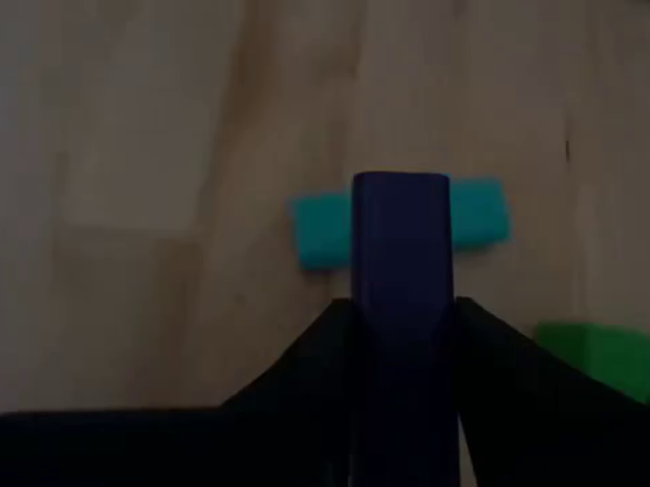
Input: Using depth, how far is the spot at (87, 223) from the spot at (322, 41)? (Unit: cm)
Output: 11.6 cm
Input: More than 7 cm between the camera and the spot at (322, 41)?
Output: yes
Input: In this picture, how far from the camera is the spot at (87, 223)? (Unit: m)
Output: 0.157 m
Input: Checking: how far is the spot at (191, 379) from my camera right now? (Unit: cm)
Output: 14.4 cm
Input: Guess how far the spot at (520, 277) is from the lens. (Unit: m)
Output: 0.162 m
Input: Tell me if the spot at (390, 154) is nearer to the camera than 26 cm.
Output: yes
